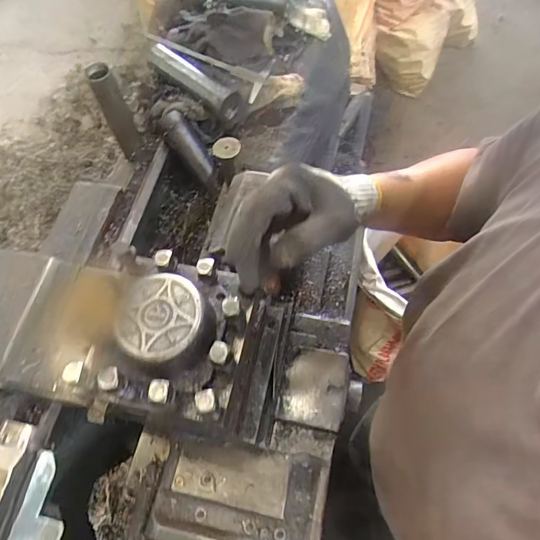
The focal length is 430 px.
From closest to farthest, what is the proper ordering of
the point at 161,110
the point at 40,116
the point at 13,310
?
the point at 13,310 < the point at 161,110 < the point at 40,116

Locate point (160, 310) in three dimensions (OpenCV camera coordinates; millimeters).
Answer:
(-99, 36, 394)

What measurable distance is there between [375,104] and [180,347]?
148.2 cm

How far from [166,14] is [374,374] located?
44.49 inches

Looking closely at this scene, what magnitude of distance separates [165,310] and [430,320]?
0.230m

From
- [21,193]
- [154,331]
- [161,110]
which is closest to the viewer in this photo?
[154,331]

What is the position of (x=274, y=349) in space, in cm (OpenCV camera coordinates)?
(0.6, 9.6, 52.5)

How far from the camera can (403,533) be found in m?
0.370

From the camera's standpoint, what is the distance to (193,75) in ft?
2.569

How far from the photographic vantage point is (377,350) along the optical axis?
1268 millimetres

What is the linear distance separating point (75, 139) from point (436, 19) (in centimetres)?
156.3

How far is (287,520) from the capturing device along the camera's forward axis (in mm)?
506

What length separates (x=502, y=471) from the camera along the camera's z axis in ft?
0.838

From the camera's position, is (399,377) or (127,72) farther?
(127,72)

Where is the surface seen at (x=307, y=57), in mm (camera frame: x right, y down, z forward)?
(76, -429, 876)

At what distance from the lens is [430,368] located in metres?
0.345

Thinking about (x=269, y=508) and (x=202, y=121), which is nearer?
(x=269, y=508)

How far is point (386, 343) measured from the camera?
1240 millimetres

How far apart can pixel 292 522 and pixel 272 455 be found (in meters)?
0.075

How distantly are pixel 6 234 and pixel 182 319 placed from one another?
148.6 centimetres

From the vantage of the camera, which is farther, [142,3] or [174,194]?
[142,3]

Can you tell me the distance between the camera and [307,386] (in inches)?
21.82

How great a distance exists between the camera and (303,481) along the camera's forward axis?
0.528 meters
